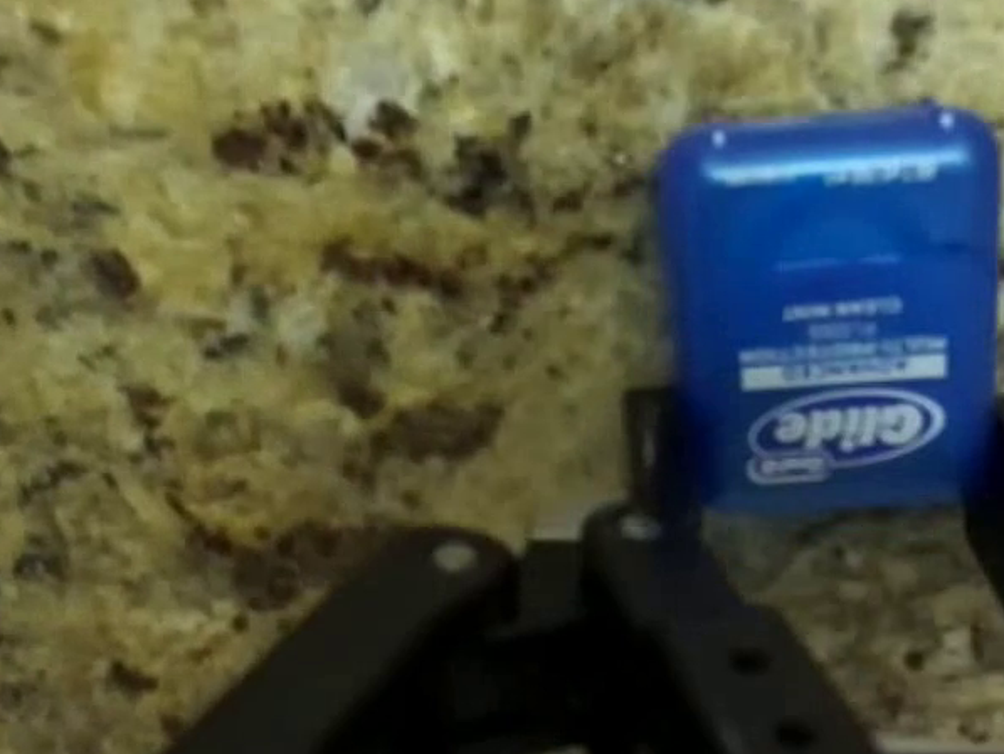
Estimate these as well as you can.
Is the breadth of the rectangular blue plastic floss at x=833, y=281 smaller than 7 centimetres? Return a boolean. true
In this picture, how far from the camera is the rectangular blue plastic floss at x=833, y=281? The rectangular blue plastic floss at x=833, y=281 sits about 14.8 centimetres away.
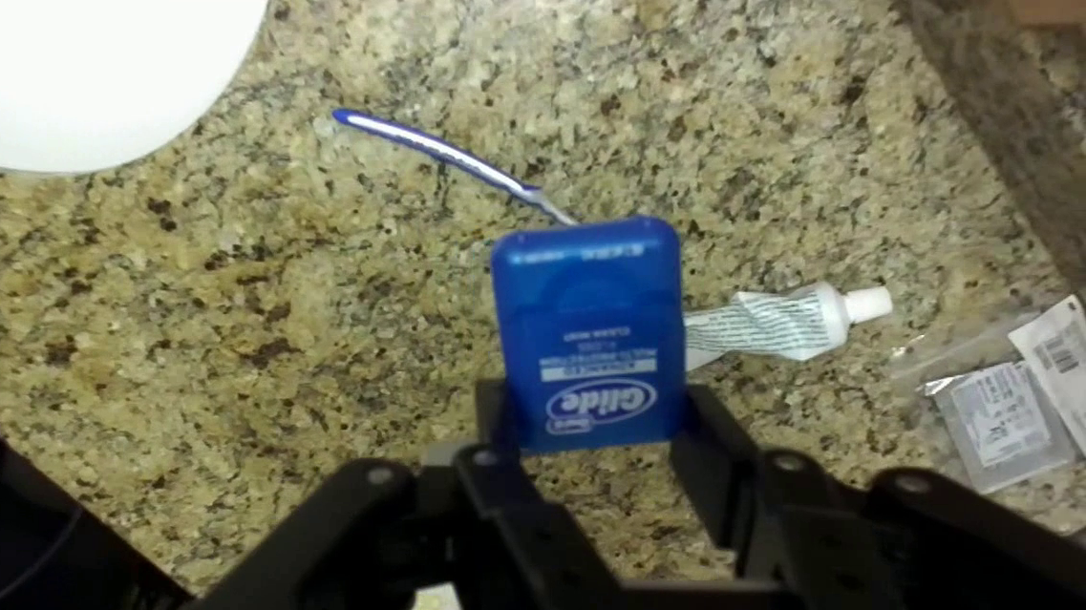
In this picture, how far from the camera is the crumpled toothpaste tube at x=781, y=322? The crumpled toothpaste tube at x=781, y=322 sits about 36.3 centimetres away.
